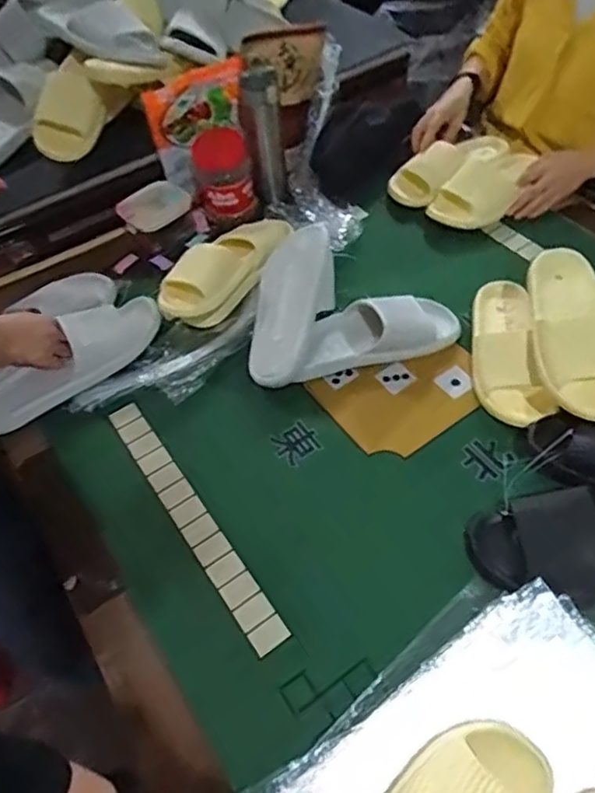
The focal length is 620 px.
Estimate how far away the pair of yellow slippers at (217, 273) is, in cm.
96.5
